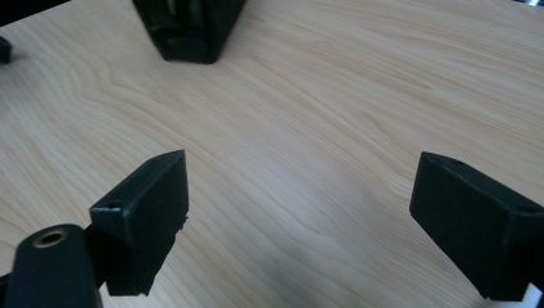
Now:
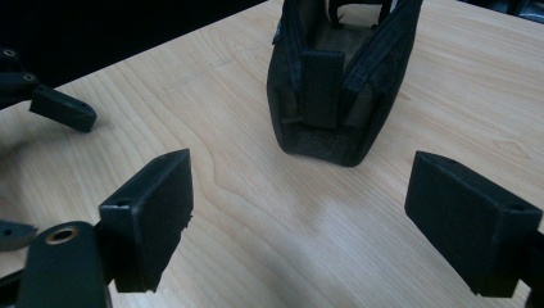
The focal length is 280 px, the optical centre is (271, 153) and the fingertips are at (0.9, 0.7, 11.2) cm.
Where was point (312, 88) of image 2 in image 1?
out of view
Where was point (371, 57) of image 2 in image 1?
out of view
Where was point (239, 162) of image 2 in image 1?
[130, 70]
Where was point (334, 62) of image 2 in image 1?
out of view
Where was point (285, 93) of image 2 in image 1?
[142, 4]
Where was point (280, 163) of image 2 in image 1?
[160, 67]
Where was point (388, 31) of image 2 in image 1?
out of view
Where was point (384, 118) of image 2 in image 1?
[228, 25]
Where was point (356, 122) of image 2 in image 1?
[198, 23]
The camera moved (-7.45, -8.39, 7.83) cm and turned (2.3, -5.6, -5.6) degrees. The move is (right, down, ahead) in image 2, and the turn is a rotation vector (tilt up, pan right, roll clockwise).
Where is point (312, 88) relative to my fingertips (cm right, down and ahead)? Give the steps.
Same point in image 1: out of view, so can't triangulate
Estimated depth: about 13.4 cm
Right of the camera = (x - centre x) * depth / focal length = (312 - 271) * 13.4 / 280 = 2.0 cm
Down from the camera = (y - centre y) * depth / focal length = (88 - 153) * 13.4 / 280 = -3.1 cm
From the fingertips = (right, down, depth) - fingertips = (2.0, -3.1, 13.4) - (0.9, 0.7, 11.2) = (1.1, -3.8, 2.2) cm
Would closing now pinch that exact spot? no
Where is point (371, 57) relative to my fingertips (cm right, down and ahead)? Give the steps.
Same point in image 1: out of view, so can't triangulate
Estimated depth: about 14.6 cm
Right of the camera = (x - centre x) * depth / focal length = (371 - 271) * 14.6 / 280 = 5.2 cm
Down from the camera = (y - centre y) * depth / focal length = (57 - 153) * 14.6 / 280 = -5.0 cm
From the fingertips = (right, down, depth) - fingertips = (5.2, -5.0, 14.6) - (0.9, 0.7, 11.2) = (4.3, -5.7, 3.4) cm
Would closing now pinch that exact spot? no
